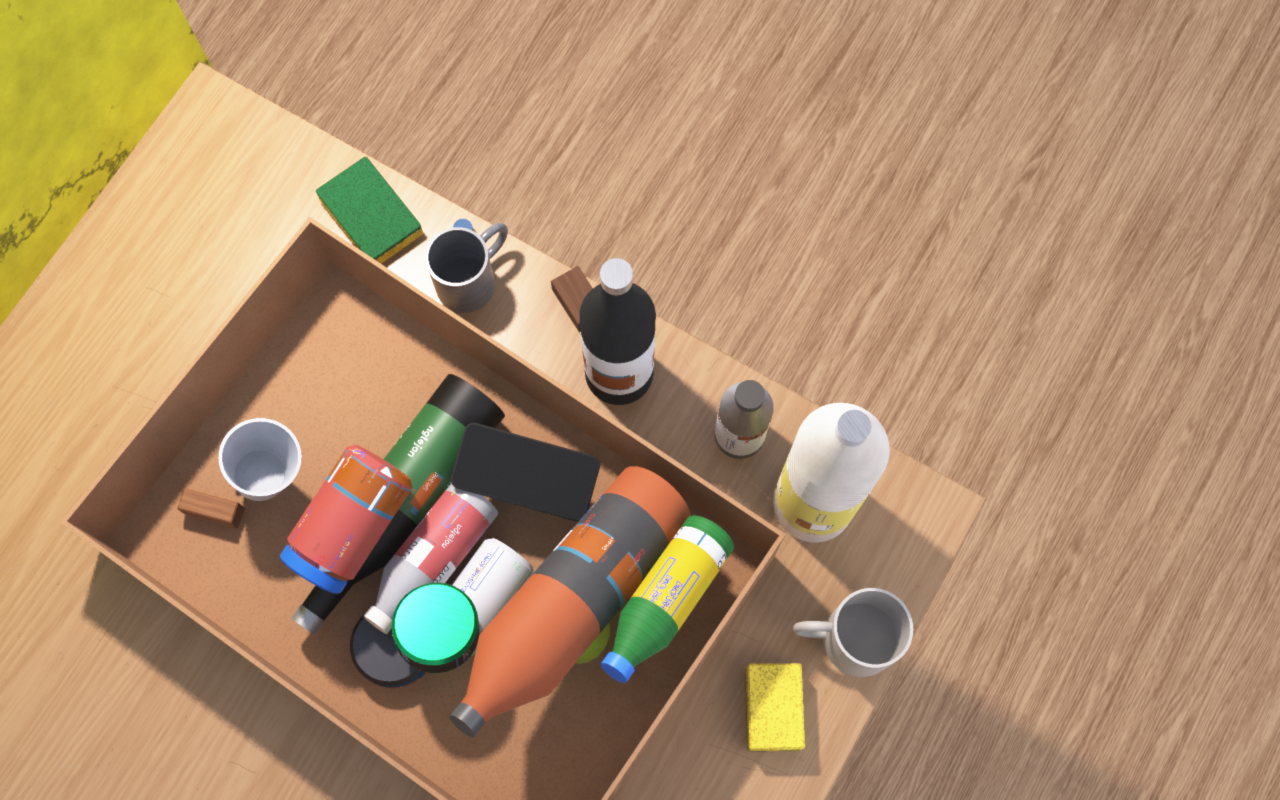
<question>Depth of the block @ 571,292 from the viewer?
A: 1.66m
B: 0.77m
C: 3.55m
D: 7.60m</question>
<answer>A</answer>
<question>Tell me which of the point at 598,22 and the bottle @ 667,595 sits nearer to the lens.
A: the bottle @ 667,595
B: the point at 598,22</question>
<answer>A</answer>
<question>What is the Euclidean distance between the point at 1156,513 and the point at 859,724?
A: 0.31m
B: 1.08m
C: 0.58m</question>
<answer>B</answer>
